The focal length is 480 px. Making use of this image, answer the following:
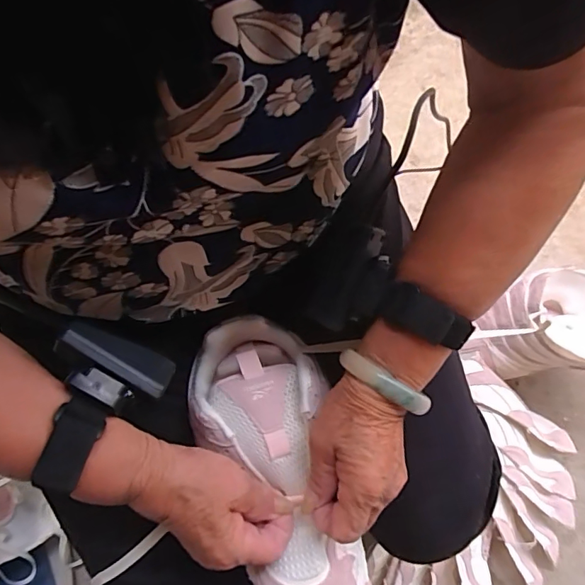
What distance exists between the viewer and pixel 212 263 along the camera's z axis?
0.316 meters

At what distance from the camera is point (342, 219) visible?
356 millimetres

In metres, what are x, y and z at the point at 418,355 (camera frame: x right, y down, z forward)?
(0.077, 0.039, 0.291)

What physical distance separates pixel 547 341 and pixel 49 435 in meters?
0.574

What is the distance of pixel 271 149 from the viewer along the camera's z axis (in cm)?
24.3

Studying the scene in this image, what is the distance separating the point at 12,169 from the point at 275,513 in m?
0.258

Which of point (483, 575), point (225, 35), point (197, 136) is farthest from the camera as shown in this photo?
point (483, 575)

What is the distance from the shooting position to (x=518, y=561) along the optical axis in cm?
55.5

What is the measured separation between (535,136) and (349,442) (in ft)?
0.649

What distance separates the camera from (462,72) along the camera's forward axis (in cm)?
100.4

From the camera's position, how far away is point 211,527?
0.276 m

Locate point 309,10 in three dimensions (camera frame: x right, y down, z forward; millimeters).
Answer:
(7, -111, 194)

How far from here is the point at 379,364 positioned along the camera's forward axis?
0.298m

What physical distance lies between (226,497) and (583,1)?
301mm

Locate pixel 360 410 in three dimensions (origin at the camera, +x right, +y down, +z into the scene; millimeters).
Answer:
(42, 74, 295)

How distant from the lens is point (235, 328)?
1.233ft

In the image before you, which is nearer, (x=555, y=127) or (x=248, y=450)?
(x=555, y=127)

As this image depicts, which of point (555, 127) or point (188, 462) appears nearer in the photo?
point (555, 127)

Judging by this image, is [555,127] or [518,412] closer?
[555,127]

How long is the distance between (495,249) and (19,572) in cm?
70.6

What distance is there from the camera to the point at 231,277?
1.100 ft

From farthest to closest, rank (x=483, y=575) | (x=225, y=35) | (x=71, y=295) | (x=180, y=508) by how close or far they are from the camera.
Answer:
(x=483, y=575), (x=71, y=295), (x=180, y=508), (x=225, y=35)

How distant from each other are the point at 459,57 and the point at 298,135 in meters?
0.912
